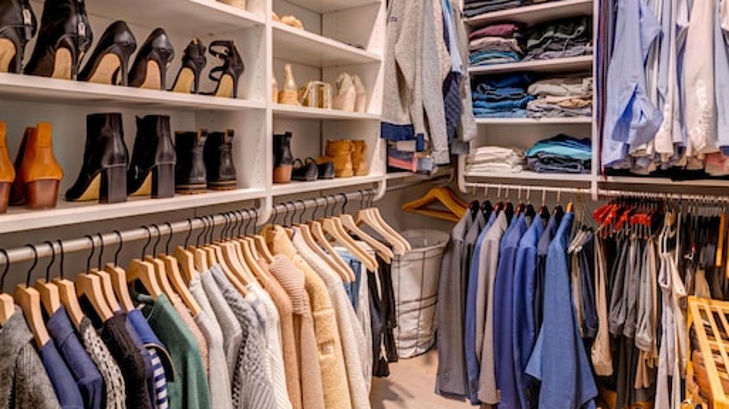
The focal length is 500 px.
Q: Please identify which of the closet rod at (122, 236) and the wooden hanger at (441, 199) is nearest the camera.
A: closet rod
Q: What's the depth to the black ankle boot at (7, 26)? I need it in inches. Digits only.
A: 40.4
Q: Of the spot at pixel (634, 80) and the spot at pixel (174, 340), which is a longer way from the camera?
A: spot at pixel (634, 80)
Q: So how far away from us is the spot at pixel (37, 311) in this picture? I need it in inches. Digits only.
A: 41.5
